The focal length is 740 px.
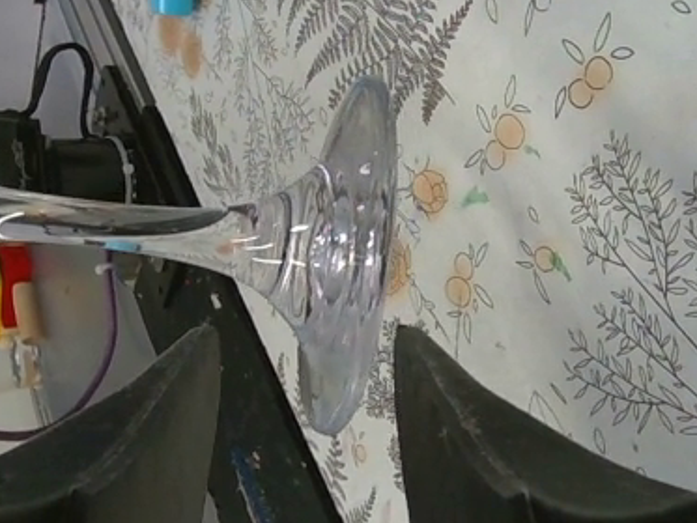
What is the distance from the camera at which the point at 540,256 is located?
0.236 metres

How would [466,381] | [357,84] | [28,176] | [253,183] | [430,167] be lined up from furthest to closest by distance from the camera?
[28,176] > [253,183] > [357,84] > [430,167] > [466,381]

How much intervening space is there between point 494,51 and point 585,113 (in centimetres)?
4.2

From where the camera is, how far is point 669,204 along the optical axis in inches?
7.82

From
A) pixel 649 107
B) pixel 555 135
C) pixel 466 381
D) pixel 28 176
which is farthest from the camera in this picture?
pixel 28 176

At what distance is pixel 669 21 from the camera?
19.3cm

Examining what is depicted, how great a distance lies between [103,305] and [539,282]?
1.589 ft

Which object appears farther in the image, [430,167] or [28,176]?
[28,176]

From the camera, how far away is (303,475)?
15.04 inches

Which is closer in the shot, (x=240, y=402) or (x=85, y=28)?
(x=240, y=402)

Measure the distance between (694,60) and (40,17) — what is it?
2.331 feet

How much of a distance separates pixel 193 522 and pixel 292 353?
253 millimetres

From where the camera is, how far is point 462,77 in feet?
0.840

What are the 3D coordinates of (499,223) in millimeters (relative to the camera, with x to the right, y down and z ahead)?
(50, -13, 249)

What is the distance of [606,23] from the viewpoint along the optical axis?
20.9cm

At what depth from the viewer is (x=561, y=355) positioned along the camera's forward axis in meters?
0.233

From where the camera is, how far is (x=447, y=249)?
0.271 m

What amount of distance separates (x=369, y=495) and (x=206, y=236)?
209mm

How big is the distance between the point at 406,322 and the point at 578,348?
0.082 m

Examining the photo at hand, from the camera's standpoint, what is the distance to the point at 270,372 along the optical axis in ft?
1.310

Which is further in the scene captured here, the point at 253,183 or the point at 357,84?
the point at 253,183

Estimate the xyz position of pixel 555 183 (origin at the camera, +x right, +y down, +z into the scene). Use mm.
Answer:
(64, -24, 229)

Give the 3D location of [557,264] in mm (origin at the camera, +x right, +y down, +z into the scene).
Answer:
(65, 1, 231)
